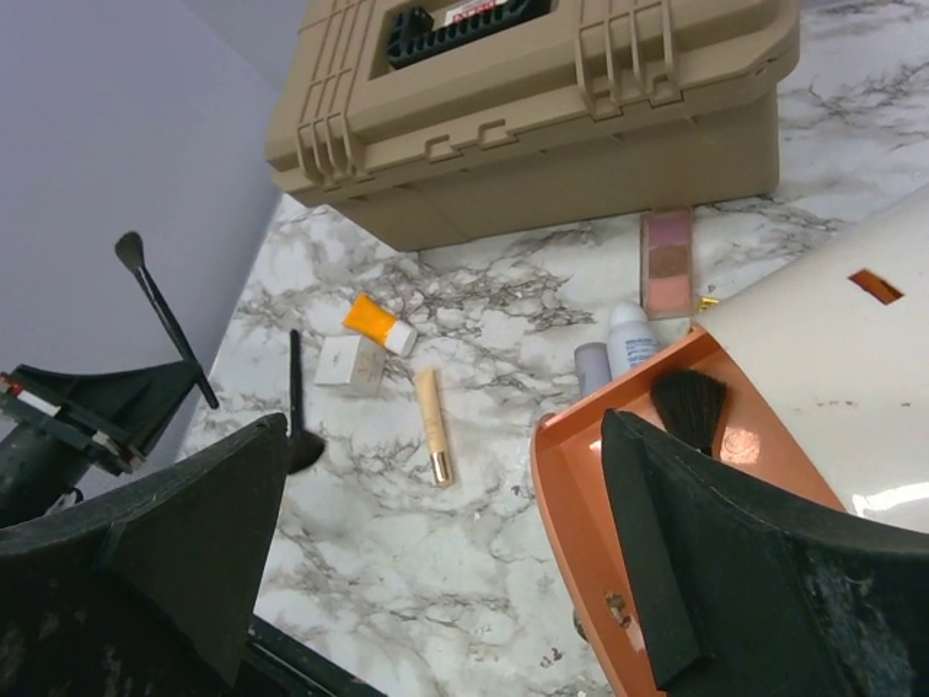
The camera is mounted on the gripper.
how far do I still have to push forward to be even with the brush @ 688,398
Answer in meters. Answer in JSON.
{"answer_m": 0.08}
